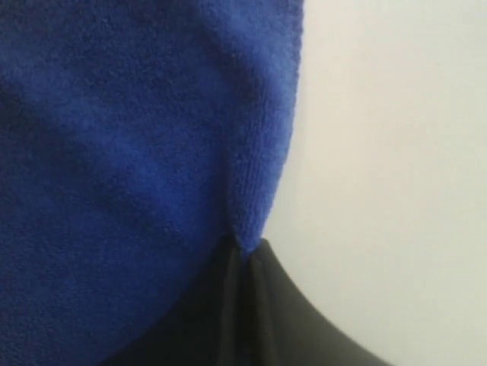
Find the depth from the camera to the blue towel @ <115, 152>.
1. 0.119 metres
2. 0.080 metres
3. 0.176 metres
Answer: 1
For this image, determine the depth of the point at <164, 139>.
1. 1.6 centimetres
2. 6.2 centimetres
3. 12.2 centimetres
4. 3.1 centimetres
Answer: 3
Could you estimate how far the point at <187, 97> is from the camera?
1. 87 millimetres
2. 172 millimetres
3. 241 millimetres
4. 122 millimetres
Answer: 4
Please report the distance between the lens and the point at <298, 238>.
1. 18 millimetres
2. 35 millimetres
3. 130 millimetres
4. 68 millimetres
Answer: 3
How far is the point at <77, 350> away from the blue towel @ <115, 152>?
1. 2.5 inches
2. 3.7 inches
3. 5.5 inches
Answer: 1
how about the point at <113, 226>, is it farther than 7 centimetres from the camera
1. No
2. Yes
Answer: 2
